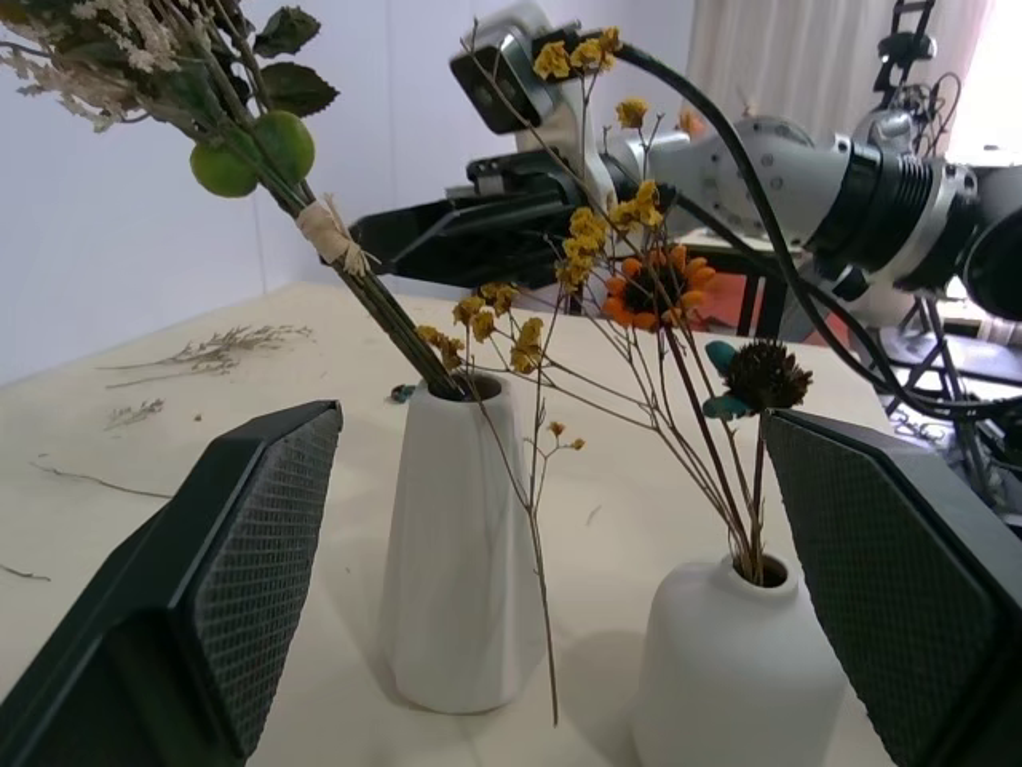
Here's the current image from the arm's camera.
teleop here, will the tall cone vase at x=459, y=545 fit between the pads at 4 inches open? Yes.
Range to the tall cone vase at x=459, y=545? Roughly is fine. Approx. 25 centimeters.
